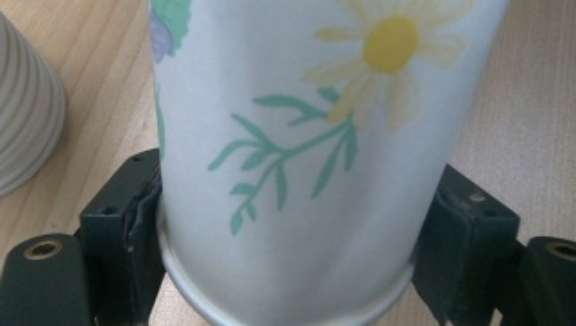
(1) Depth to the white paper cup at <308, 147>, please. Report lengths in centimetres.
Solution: About 4.6 centimetres.
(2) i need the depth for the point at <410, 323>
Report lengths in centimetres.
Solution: About 12.8 centimetres.
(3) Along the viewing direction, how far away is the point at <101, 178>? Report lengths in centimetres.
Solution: About 14.5 centimetres.
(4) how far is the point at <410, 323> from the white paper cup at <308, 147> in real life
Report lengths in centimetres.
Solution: About 10.5 centimetres.
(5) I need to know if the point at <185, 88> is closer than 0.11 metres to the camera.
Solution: Yes.
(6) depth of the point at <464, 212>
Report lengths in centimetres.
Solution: About 6.7 centimetres.
